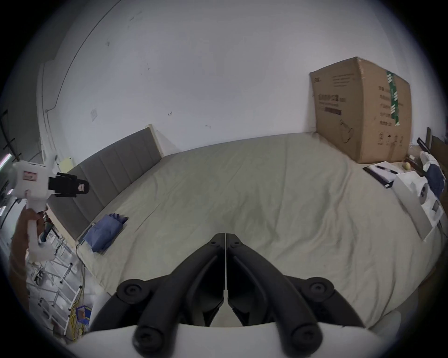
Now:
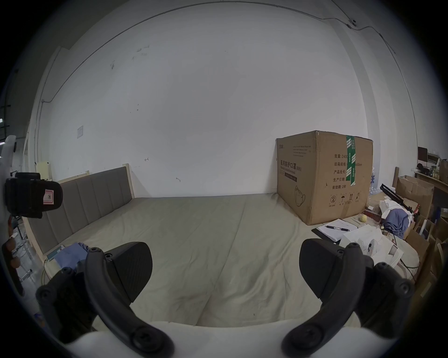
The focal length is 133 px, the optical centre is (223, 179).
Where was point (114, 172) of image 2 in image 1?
[138, 136]
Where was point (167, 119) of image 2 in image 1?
[188, 68]
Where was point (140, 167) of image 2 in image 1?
[167, 125]
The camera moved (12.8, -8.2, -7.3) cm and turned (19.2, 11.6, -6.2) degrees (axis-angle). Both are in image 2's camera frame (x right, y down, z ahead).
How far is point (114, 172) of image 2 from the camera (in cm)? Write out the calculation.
In image 1: (138, 136)
Lens distortion: too large to triangulate
Estimated depth ≈ 98.4 cm
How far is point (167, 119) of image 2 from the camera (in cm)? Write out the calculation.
In image 1: (188, 68)
Lens distortion: too large to triangulate
Estimated depth ≈ 110.3 cm
